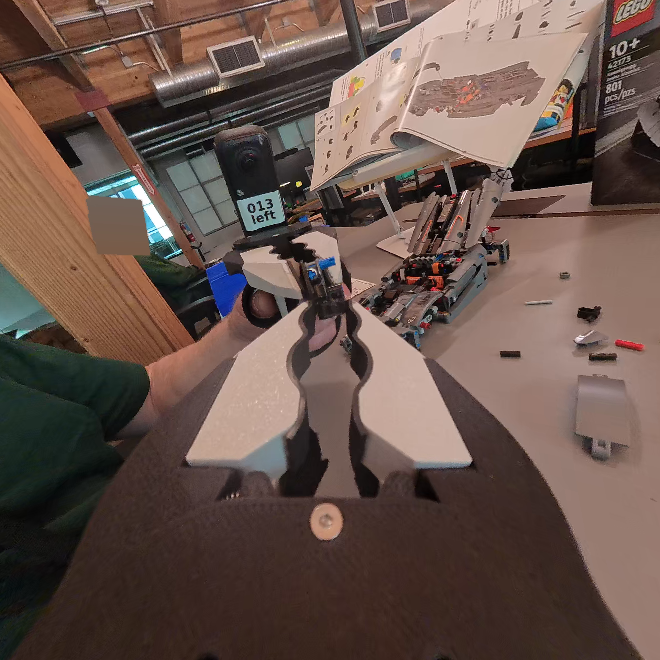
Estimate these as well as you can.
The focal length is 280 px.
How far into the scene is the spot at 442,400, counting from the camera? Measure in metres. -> 0.08
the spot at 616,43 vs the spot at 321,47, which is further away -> spot at 321,47
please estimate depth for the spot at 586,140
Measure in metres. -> 1.33
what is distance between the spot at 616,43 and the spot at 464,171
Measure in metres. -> 2.16
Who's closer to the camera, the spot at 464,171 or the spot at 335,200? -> spot at 335,200
